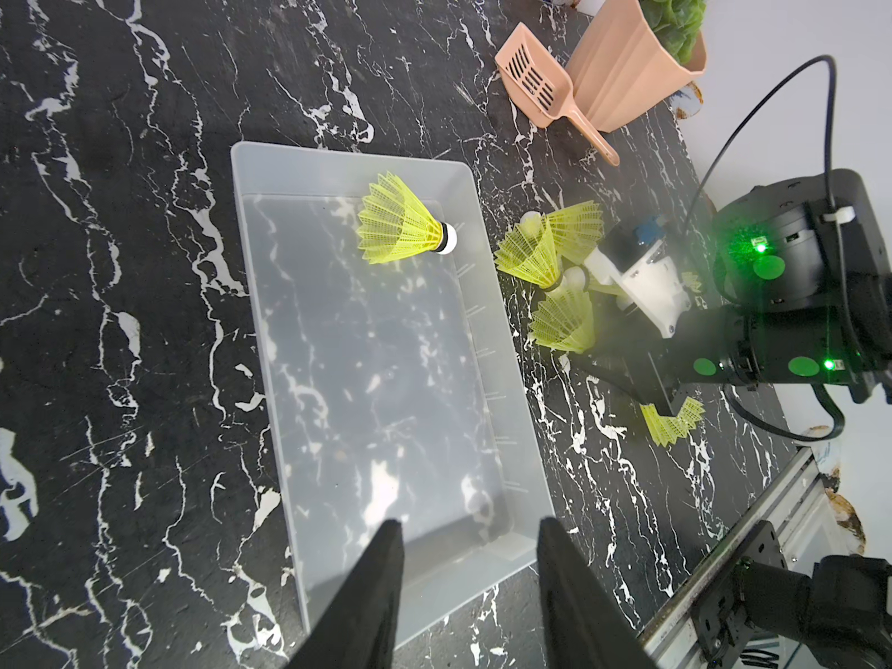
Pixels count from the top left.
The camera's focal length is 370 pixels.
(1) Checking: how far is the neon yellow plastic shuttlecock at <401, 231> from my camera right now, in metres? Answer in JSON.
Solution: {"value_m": 0.270}
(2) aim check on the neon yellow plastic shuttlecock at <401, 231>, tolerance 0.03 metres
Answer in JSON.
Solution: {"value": false}
